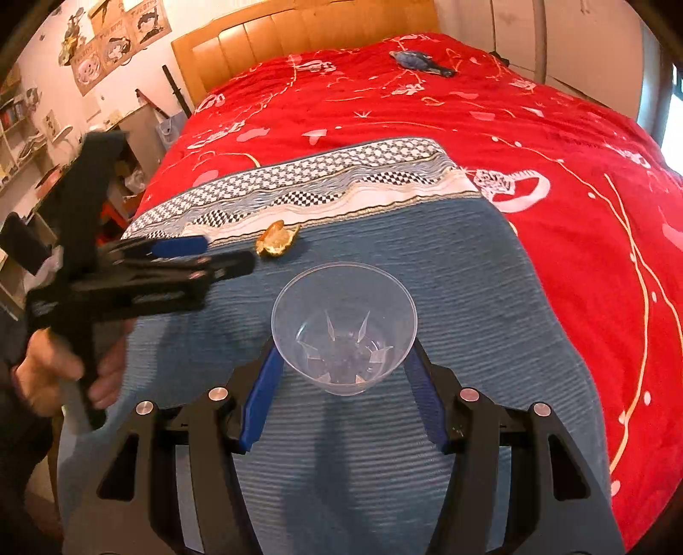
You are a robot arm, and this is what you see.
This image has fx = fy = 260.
Query: What's the peel's width (cm)? Write numbers in words.
Result: Four centimetres
Query: Report the depth value at the peel. In cm, please. Write numbers in words.
Result: Twenty-five centimetres
